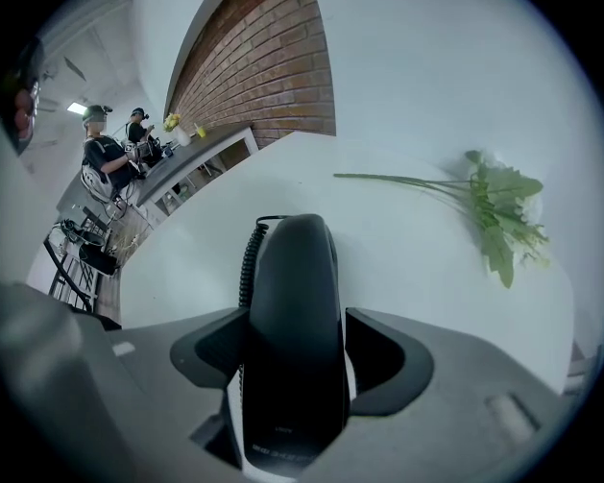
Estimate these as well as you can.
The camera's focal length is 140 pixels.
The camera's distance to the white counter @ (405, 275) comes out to 112 millimetres.
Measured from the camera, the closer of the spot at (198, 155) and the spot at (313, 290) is the spot at (313, 290).
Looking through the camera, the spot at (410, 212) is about 145 millimetres away.
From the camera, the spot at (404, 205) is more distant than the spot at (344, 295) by 37 millimetres.
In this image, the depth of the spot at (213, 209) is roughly 226 millimetres.
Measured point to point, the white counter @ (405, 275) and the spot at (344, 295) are 59 millimetres apart.
